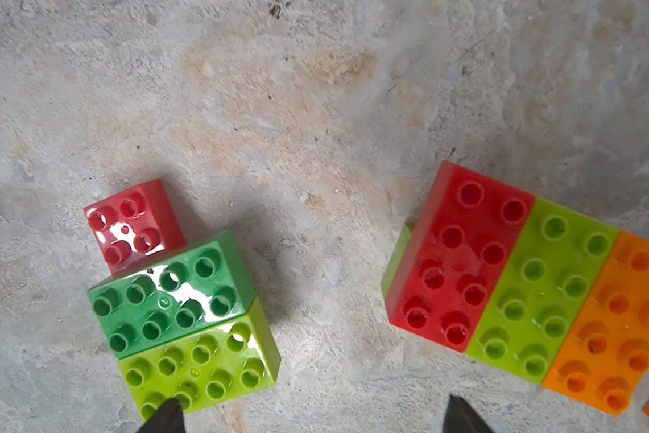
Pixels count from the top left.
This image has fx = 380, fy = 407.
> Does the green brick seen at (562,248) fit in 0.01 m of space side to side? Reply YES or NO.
NO.
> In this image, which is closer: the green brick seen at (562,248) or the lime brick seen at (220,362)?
The green brick.
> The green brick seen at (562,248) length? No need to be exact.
About 6 cm.
